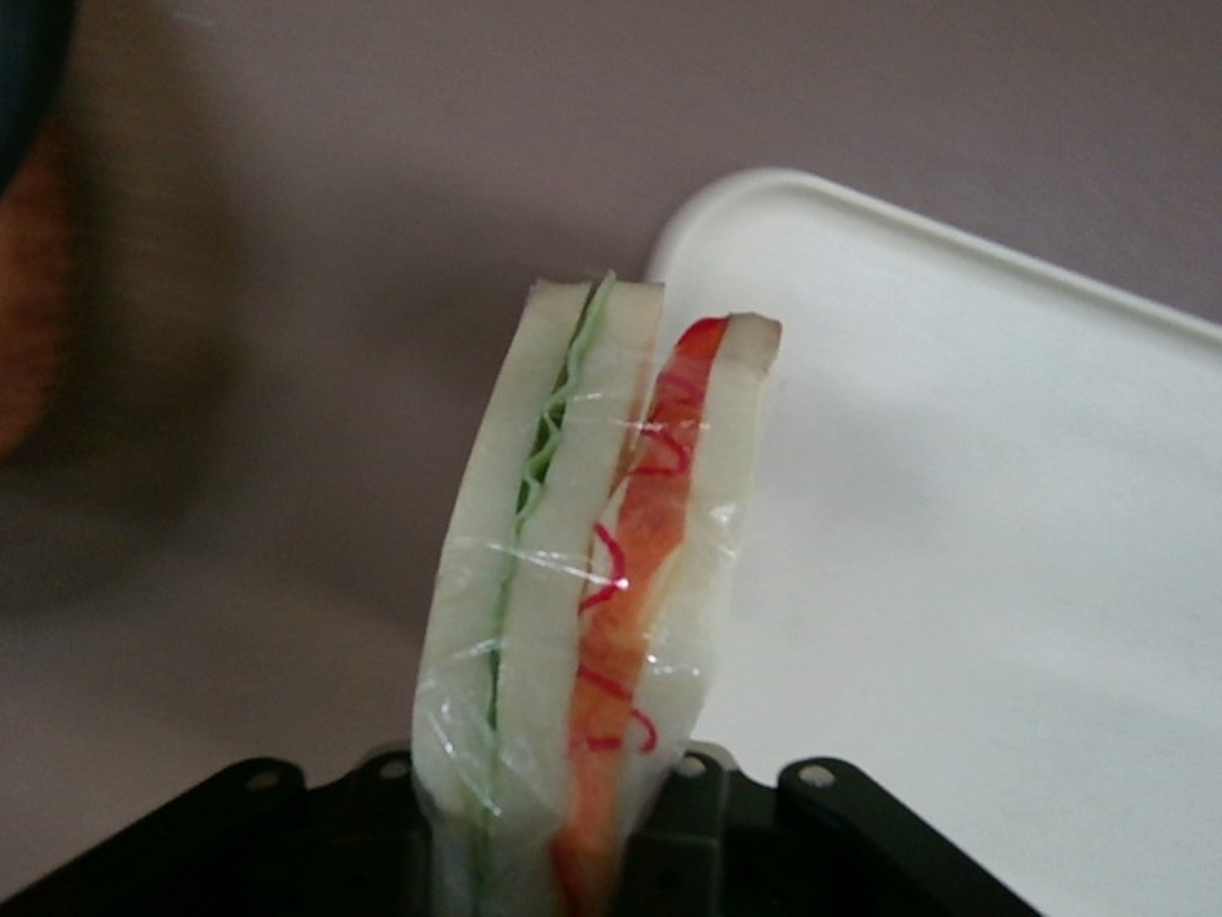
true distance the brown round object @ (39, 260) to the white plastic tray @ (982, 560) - 0.308 meters
